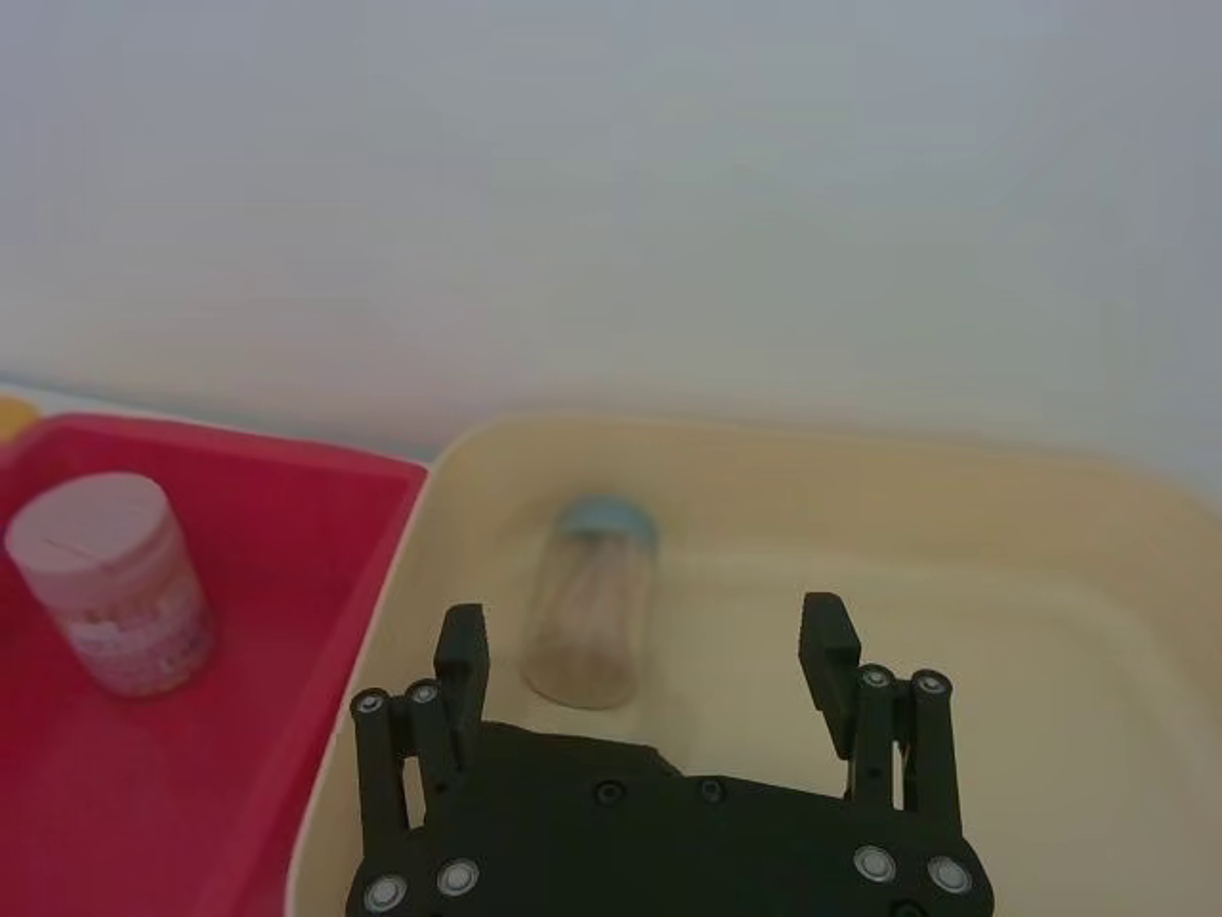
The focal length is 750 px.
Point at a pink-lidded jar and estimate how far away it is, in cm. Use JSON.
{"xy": [96, 545], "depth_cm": 25.7}
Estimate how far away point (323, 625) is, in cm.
33.6
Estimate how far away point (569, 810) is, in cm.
11.1
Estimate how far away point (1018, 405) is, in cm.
36.7
